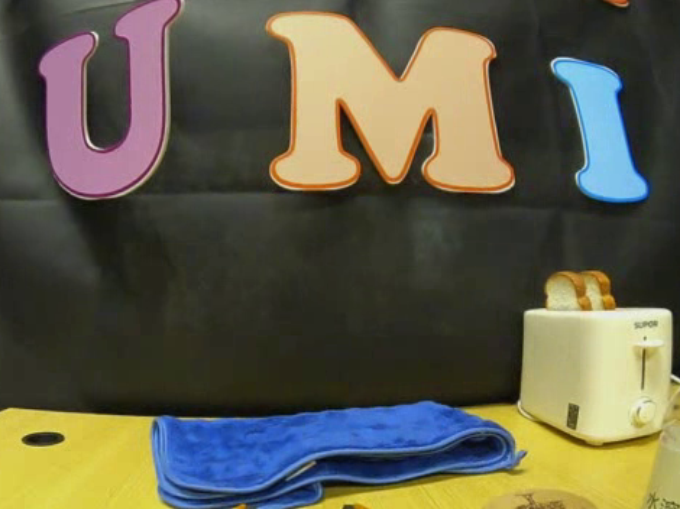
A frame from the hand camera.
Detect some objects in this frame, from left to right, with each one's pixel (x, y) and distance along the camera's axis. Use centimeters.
1. colorful letter sign: [336, 68]; 54.8 cm
2. white toaster: [592, 376]; 39.5 cm
3. colorful letter sign: [608, 174]; 56.2 cm

